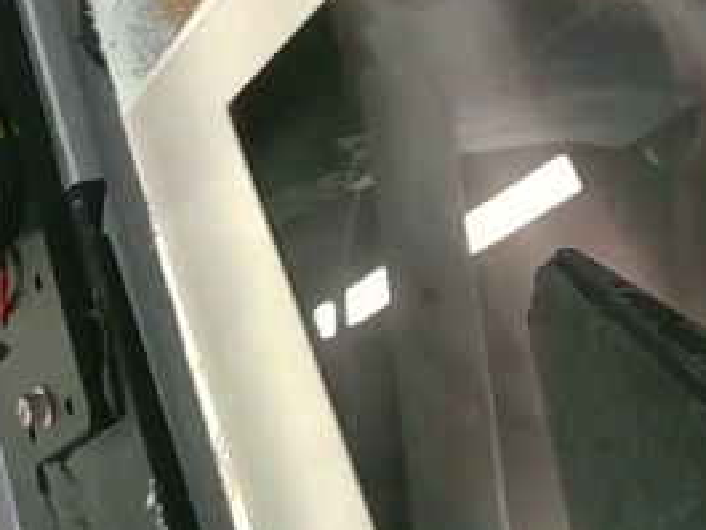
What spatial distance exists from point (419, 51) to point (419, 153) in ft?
0.062

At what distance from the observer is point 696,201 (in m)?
0.167

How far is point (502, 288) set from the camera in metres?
0.203

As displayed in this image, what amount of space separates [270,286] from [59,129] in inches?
4.73

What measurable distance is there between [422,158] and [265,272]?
0.213 feet

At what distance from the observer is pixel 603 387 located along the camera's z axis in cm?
12.3

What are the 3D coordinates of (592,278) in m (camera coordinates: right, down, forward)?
(0.027, 0.001, 0.133)

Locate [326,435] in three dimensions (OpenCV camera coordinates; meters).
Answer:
(-0.006, 0.036, 0.256)

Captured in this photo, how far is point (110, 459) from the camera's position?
354 mm

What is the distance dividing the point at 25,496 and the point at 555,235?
0.284 metres

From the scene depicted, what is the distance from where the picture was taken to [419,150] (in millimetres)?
215

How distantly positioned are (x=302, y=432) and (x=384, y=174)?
70 millimetres

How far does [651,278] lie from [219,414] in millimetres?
145

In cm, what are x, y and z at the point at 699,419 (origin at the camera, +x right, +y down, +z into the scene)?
(2.7, 1.2, 9.6)

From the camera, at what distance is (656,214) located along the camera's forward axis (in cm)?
17.3

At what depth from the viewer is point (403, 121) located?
217 mm

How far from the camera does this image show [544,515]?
0.670 ft

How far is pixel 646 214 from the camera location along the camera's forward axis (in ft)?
0.575
